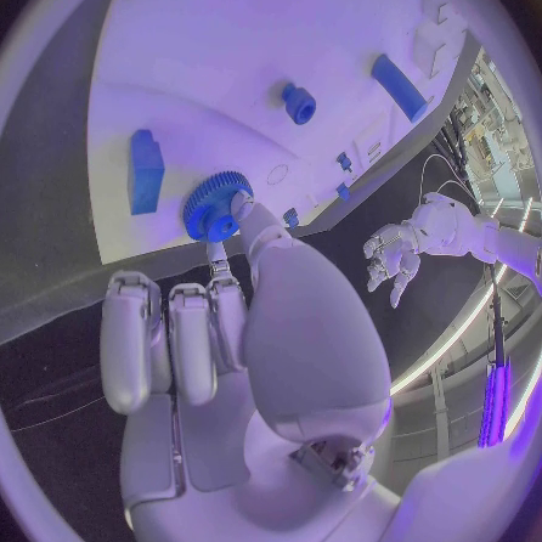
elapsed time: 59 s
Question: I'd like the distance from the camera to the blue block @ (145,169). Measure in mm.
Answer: about 42 millimetres

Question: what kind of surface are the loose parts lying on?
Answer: a pale, white-looking tabletop

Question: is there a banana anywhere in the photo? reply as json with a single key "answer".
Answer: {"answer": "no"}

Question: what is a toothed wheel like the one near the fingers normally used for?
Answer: transmitting rotation between machine parts

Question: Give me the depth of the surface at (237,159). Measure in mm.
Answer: about 102 millimetres

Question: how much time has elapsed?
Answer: 59 seconds

